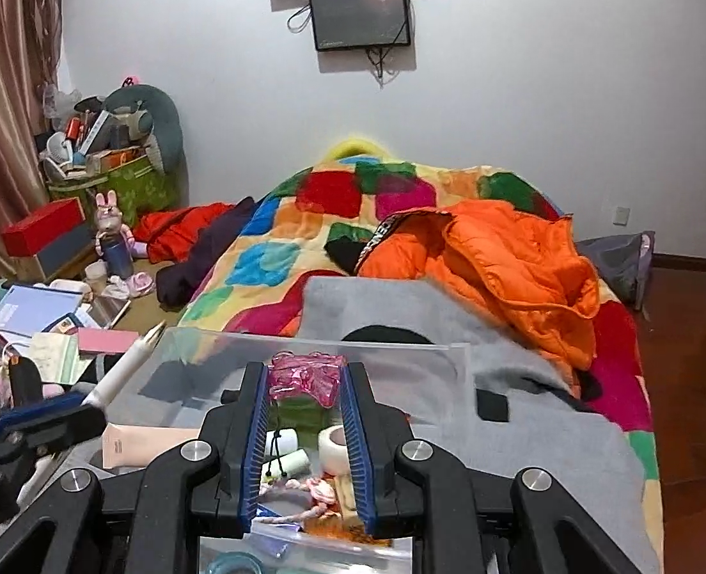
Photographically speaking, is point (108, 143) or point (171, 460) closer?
point (171, 460)

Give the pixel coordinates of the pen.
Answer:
[122,368]

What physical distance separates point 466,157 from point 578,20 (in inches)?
33.77

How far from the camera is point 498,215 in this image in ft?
1.900

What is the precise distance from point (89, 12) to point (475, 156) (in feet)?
7.122

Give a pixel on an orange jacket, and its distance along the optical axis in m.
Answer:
(506, 263), 0.502 m

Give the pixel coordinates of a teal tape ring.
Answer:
(238, 573)

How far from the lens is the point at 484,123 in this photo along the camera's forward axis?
5.088 ft

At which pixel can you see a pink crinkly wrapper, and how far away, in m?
(304,377), 0.125 m

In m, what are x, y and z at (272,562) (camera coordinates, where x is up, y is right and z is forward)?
(-0.164, -0.041, 0.190)

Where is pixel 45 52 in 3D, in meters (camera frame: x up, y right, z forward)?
(1.279, -1.601, 1.355)

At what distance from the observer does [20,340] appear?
67.5 centimetres

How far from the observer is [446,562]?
0.051m

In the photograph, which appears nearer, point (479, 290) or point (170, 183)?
point (479, 290)

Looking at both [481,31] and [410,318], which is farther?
[481,31]

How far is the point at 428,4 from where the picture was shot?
1299 mm

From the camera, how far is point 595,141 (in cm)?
146.9

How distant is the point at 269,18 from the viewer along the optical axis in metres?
1.423

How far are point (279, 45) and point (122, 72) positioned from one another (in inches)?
35.42

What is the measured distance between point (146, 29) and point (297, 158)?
1059 mm

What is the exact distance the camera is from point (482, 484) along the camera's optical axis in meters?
0.074
